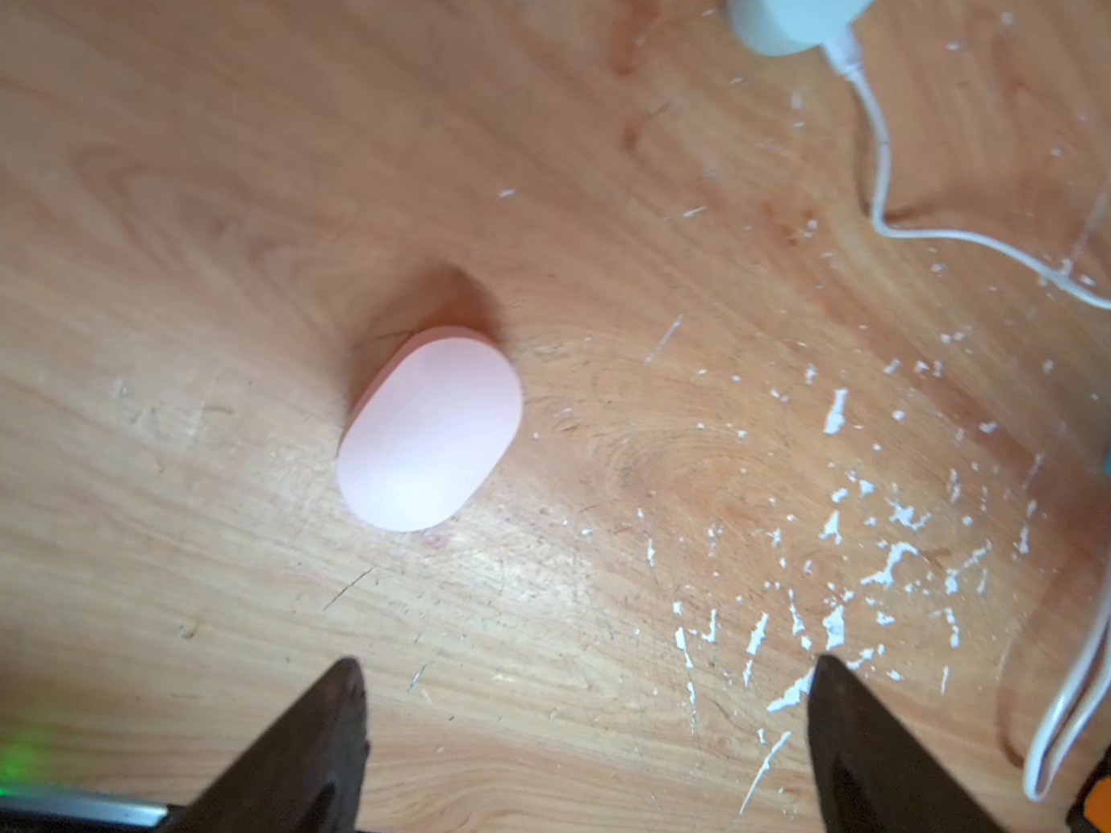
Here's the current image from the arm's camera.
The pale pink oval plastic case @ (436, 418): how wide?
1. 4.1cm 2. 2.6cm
1.
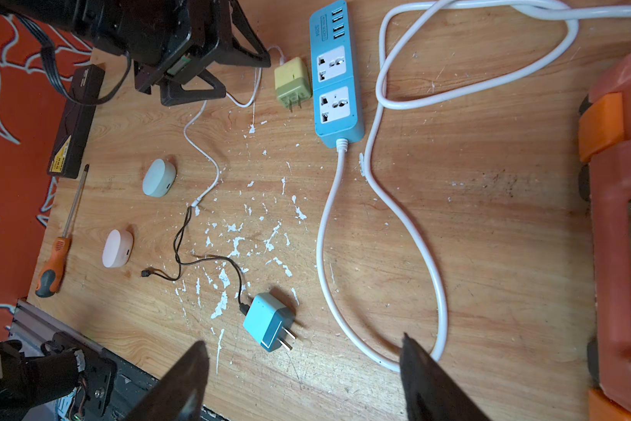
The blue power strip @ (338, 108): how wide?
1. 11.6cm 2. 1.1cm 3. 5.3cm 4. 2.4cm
3.
